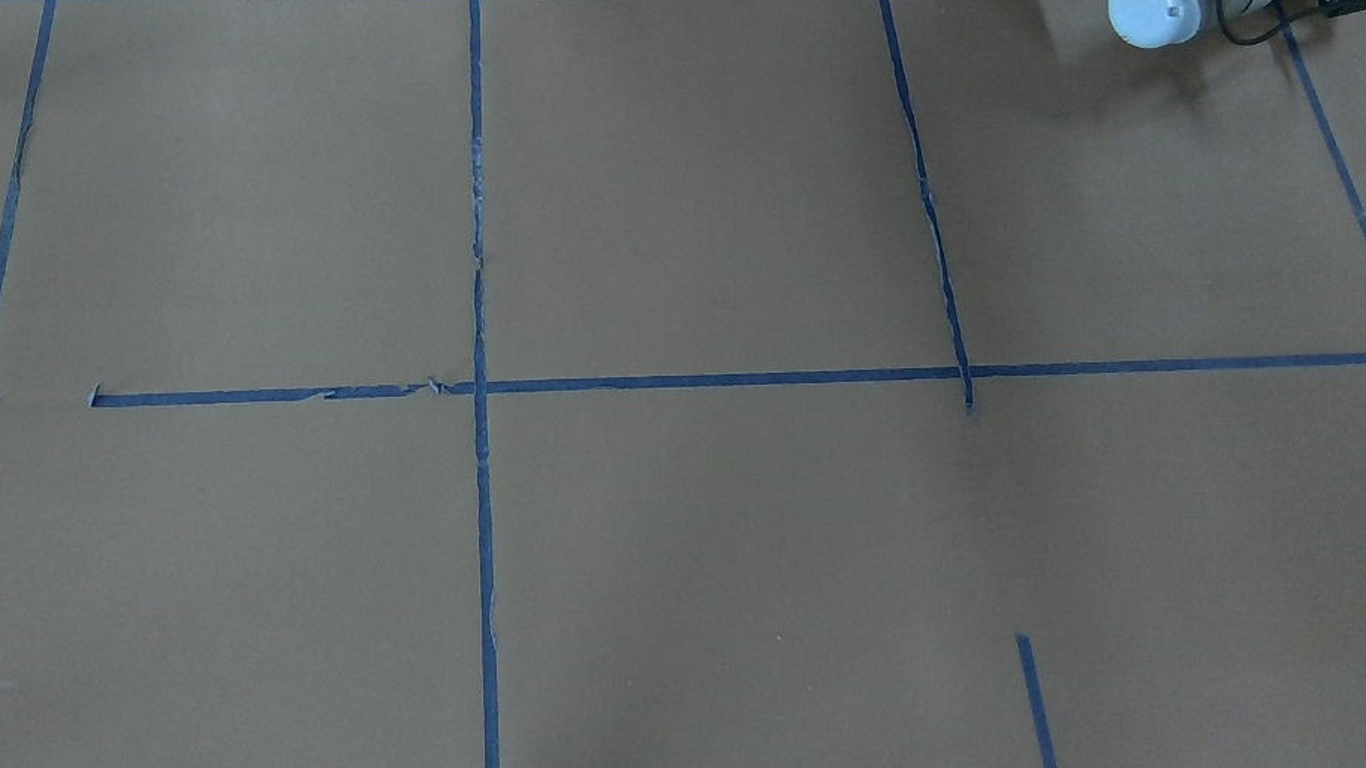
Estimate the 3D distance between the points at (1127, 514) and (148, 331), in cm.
79.3
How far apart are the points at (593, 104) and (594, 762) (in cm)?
54.2
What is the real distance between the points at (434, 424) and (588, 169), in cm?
26.4
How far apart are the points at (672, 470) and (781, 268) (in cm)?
20.1
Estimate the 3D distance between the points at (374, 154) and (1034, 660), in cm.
66.1
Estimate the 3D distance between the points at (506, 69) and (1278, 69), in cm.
74.5
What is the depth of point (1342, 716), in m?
0.761
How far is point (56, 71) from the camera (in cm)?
93.8
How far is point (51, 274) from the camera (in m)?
0.858
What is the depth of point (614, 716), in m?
0.742
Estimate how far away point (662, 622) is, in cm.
76.8
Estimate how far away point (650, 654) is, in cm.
75.6
